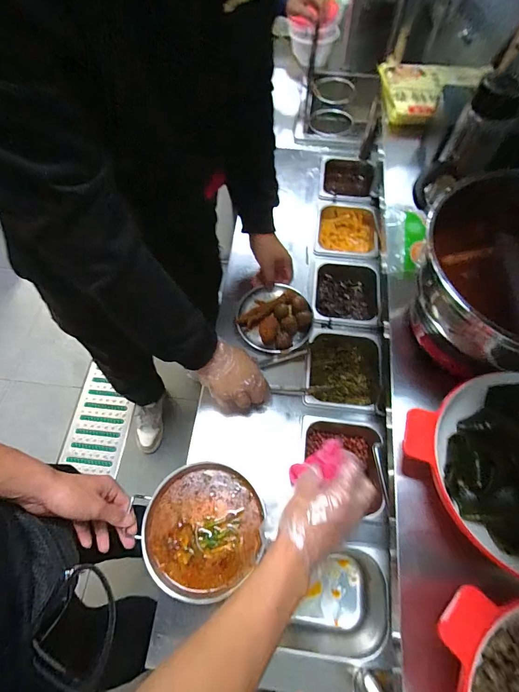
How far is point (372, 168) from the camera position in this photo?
99.2 cm

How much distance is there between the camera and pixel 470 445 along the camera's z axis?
41.4 centimetres

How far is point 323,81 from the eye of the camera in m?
1.164

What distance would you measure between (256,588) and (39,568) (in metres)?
0.279

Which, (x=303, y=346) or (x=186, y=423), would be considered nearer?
(x=303, y=346)

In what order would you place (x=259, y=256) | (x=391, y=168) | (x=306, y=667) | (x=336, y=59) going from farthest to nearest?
1. (x=336, y=59)
2. (x=391, y=168)
3. (x=259, y=256)
4. (x=306, y=667)

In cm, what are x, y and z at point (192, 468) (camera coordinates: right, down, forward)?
(-10.9, 19.9, 56.7)

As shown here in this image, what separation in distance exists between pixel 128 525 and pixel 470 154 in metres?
0.765

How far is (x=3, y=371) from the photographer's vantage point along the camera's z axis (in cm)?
150.0

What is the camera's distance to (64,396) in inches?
57.18

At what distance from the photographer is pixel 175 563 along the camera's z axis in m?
0.516

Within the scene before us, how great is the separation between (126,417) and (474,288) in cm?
132.5

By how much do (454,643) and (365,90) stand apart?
1.401 m

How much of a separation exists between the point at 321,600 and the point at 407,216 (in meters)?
0.674

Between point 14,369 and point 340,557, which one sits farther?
point 14,369

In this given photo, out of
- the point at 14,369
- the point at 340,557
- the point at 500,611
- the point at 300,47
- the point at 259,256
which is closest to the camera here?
the point at 500,611

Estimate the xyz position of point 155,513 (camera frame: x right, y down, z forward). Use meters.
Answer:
(-0.162, 0.261, 0.546)

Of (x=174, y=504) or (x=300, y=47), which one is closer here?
(x=174, y=504)

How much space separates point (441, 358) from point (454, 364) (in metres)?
0.020

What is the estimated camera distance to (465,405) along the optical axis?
429mm

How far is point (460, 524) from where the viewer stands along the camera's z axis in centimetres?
34.9

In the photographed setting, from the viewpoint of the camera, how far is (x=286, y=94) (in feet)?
4.088

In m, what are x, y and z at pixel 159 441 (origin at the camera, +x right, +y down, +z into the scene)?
(-0.382, 0.366, 1.337)
